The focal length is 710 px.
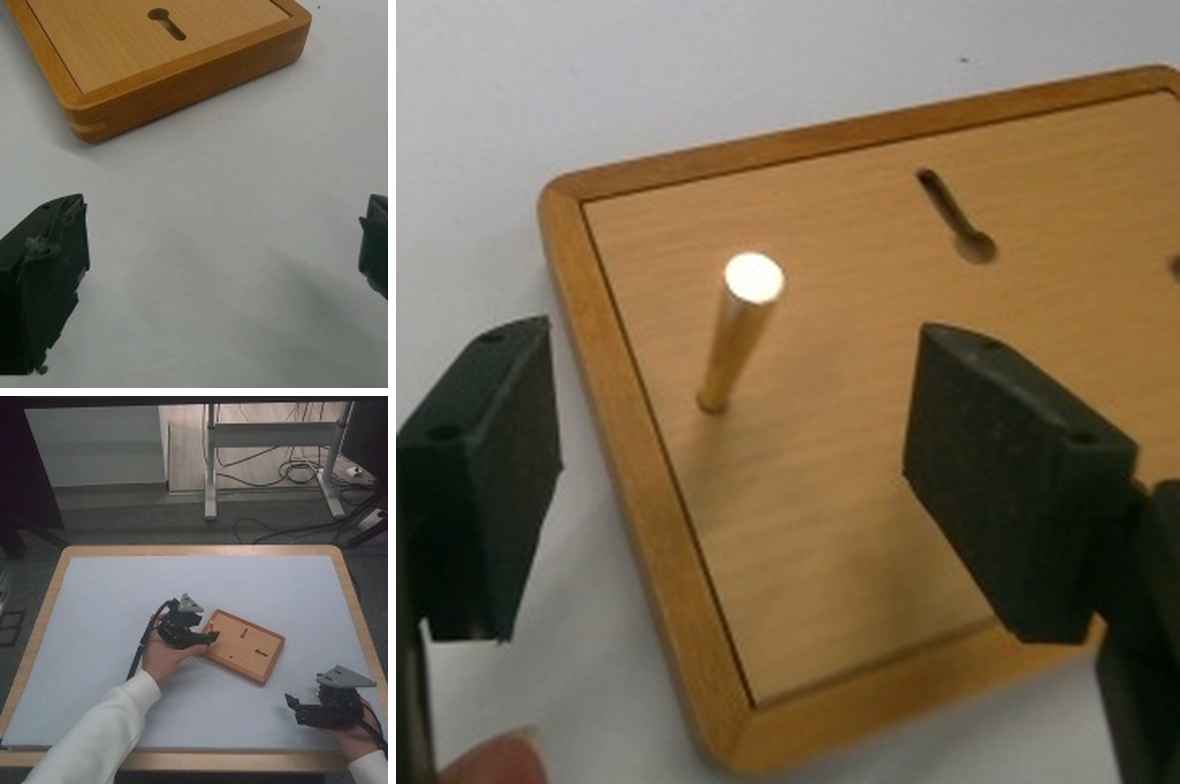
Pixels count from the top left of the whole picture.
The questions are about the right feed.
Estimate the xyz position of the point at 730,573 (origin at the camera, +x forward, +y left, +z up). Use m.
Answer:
(0.115, 0.010, -0.029)

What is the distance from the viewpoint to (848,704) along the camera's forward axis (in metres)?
0.110

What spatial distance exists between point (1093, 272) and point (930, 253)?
0.035 meters

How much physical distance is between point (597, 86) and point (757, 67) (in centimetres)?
4.7

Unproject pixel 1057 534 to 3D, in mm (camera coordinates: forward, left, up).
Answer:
(81, -29, -15)

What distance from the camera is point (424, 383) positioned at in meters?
0.141

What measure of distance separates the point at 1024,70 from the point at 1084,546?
0.189m

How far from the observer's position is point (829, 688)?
0.363ft

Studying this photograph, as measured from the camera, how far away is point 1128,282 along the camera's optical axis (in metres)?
0.160

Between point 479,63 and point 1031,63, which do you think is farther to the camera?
point 1031,63

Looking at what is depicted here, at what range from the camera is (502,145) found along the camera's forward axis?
17.7 cm

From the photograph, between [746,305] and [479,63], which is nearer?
[746,305]

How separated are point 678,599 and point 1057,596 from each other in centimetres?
5.6

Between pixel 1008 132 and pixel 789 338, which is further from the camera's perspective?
pixel 1008 132

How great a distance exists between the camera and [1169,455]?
0.463ft

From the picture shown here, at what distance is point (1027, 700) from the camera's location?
0.136 metres

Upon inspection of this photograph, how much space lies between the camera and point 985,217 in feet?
0.533
